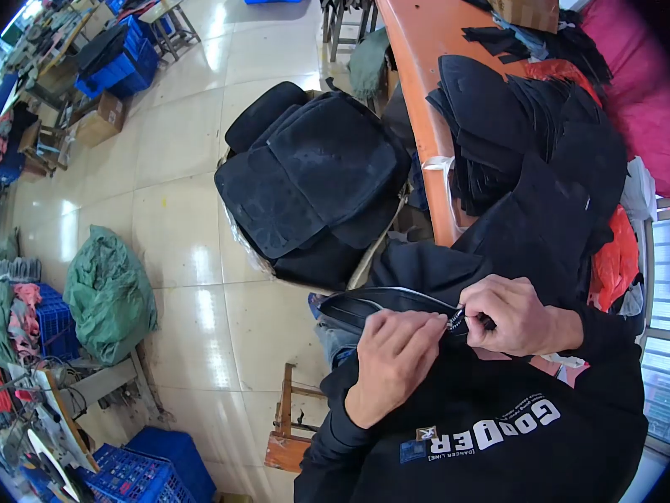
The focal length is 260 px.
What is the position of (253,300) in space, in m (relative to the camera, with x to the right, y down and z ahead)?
(-0.393, 0.236, 1.186)

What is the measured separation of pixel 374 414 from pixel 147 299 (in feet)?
4.479

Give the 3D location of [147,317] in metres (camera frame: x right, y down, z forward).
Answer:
(-1.019, 0.356, 1.095)

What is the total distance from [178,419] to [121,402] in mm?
387

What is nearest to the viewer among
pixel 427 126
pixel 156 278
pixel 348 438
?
pixel 348 438

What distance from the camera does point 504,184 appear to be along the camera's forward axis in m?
0.454

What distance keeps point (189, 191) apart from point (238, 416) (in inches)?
50.15

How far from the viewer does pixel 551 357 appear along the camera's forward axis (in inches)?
10.75

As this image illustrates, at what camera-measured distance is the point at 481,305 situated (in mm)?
209

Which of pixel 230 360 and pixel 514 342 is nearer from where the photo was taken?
pixel 514 342

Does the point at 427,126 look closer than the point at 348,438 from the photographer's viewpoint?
No

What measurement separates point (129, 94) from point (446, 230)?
79.95 inches

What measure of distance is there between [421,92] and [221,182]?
563 millimetres

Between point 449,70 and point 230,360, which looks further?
point 230,360

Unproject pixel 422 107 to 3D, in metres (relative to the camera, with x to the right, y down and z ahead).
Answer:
(0.222, -0.362, 0.547)

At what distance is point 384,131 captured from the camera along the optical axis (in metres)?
0.678

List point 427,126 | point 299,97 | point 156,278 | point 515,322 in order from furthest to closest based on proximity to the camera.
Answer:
point 156,278, point 299,97, point 427,126, point 515,322

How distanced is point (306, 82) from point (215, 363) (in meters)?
1.675

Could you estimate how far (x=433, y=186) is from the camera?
1.811 ft

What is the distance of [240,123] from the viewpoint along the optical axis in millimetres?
658

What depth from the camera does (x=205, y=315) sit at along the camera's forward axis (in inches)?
45.99

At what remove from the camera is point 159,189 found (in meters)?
1.186

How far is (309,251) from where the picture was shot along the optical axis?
0.680 meters
